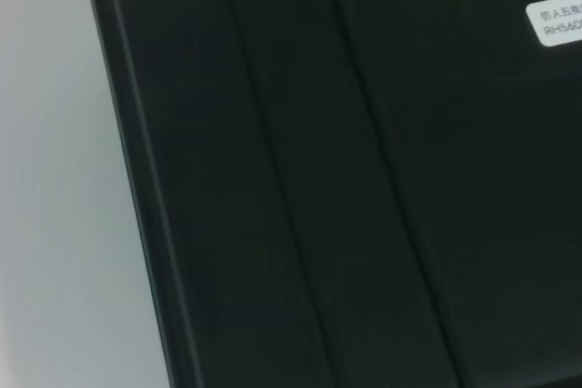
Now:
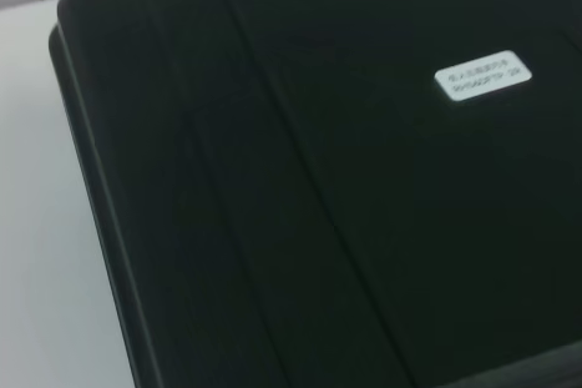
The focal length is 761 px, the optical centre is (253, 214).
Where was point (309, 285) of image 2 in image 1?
[382, 182]
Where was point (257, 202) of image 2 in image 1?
[323, 79]
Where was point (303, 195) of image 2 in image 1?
[380, 75]
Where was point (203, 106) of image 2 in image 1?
out of view
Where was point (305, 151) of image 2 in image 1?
[385, 23]
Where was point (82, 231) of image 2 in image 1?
[93, 118]
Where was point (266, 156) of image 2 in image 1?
[336, 25]
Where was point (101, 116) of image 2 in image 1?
out of view
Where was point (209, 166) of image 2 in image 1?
[267, 31]
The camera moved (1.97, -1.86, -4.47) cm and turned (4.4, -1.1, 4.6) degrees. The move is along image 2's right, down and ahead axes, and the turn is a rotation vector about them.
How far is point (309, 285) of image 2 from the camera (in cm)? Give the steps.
In image 1: (382, 182)
Lens distortion: small
Corrected for the turn = (382, 182) rotated by (-4.4, 1.1, -4.6) degrees = (396, 230)
Disparity in x = 396 − 309 = 87 px
Pixels from centre = 396 − 253 = 143 px
Depth = (focal length × move right − pixels from centre × move ahead) ÷ disparity = (761 × 1.97 − 143 × (-4.47)) ÷ 87 = (1499.17 − (-639.21)) ÷ 87 = 2138.38 ÷ 87 = 24.6 cm
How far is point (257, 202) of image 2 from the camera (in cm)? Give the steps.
In image 1: (323, 79)
Lens distortion: small
Corrected for the turn = (323, 79) rotated by (-4.4, 1.1, -4.6) degrees = (328, 133)
Disparity in x = 328 − 257 = 71 px
Pixels from centre = 328 − 253 = 75 px
Depth = (focal length × move right − pixels from centre × move ahead) ÷ disparity = (761 × 1.97 − 75 × (-4.47)) ÷ 71 = (1499.17 − (-335.25)) ÷ 71 = 1834.42 ÷ 71 = 25.8 cm
